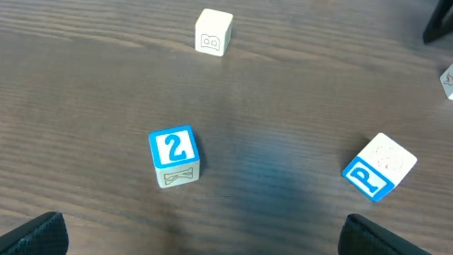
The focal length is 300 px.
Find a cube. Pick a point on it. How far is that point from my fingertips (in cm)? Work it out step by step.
Where the fingertips would meet: at (197, 229), depth ≈ 9.5 cm
Cube: at (384, 163), depth ≈ 20.0 cm
Ahead = object depth − fingertip depth = 20.0 − 9.5 = 10.5 cm
Right of the fingertips ≈ 12.5 cm
Down from the fingertips ≈ -0.7 cm
Total distance = √(ahead² + right² + down²) = √(10.5² + 12.5² + (-0.7)²) = 16.3 cm
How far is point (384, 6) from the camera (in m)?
0.360
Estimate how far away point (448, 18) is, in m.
0.250
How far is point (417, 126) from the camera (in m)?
0.256
